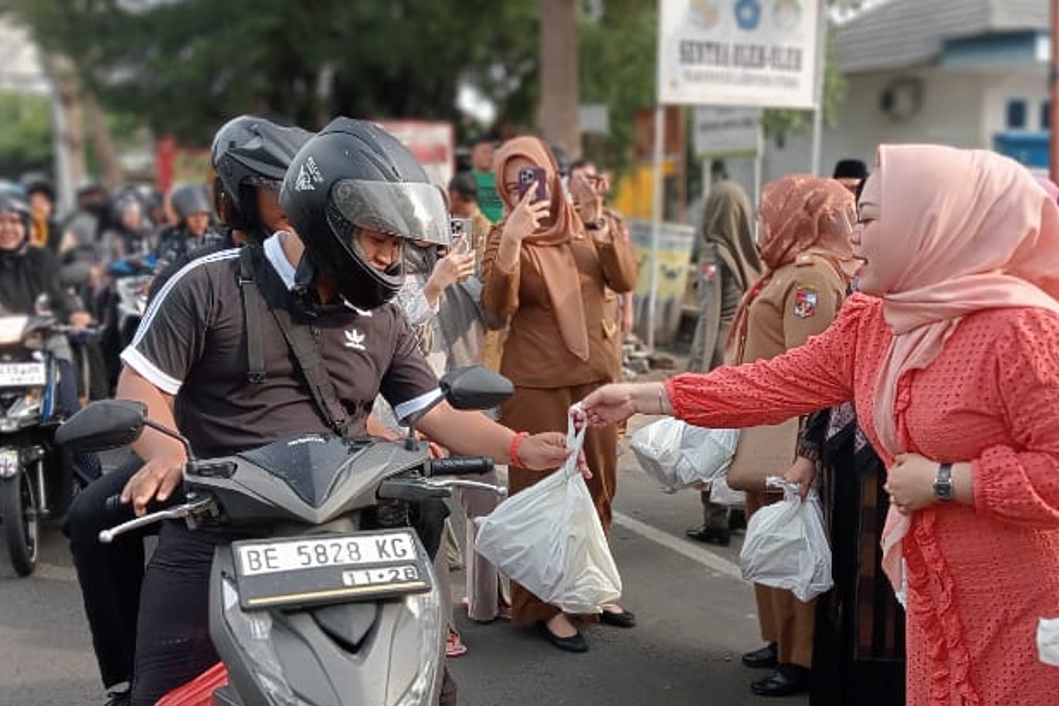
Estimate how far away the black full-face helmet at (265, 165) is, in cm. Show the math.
Endpoints: (271, 120), (228, 233)
Real span ≈ 33.6 cm
Apparent span = √((271 - 228)² + (233 - 120)²) = 121 px
Focal length ≈ 1230 px
Distance = focal length · real span / apparent span = 1230 · 33.6 / 121 = 341.6 cm
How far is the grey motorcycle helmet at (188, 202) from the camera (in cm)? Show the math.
Endpoints: (169, 203), (210, 203)
Real span ≈ 27.9 cm
Apparent span = 210 - 169 = 41 px
Distance = focal length · real span / apparent span = 1230 · 27.9 / 41 = 837.0 cm
